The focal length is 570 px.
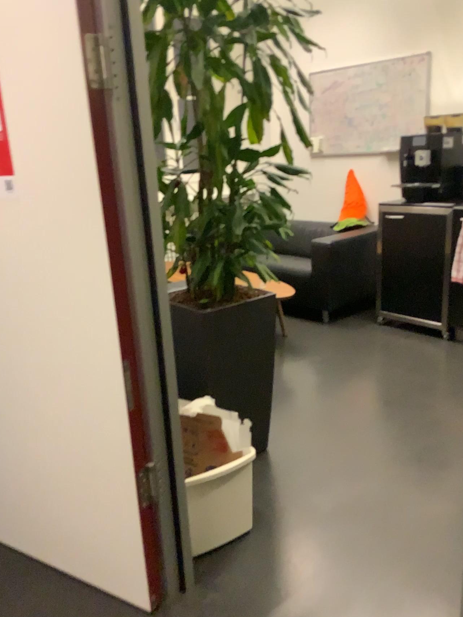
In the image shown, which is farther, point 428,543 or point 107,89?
point 428,543

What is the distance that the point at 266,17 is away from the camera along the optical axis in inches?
84.7

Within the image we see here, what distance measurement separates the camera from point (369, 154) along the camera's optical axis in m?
4.71

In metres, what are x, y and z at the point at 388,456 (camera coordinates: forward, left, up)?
(2.49, -0.69, -0.65)

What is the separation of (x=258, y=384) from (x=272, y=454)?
1.11 feet

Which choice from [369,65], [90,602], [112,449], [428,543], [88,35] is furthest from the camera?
[369,65]

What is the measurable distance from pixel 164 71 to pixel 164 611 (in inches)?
72.8

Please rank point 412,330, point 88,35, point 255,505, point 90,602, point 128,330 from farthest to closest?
point 412,330 > point 255,505 > point 90,602 > point 128,330 > point 88,35

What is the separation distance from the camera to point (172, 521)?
1758 millimetres

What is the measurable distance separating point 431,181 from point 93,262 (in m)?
3.11

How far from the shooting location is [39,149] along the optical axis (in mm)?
1454

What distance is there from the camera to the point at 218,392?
2.36m

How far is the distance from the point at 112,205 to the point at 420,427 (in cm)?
196

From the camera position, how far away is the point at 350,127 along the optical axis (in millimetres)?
4756

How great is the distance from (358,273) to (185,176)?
252cm

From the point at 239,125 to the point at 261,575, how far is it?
172cm

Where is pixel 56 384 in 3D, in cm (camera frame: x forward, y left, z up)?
(169, 52, -22)

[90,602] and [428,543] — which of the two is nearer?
[90,602]

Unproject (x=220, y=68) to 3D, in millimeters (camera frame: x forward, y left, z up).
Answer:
(2103, 40, 889)

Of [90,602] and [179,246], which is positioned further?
[179,246]

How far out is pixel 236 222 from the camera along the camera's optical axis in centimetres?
218

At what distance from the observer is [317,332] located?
4.14 metres

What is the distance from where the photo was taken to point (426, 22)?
4.10m
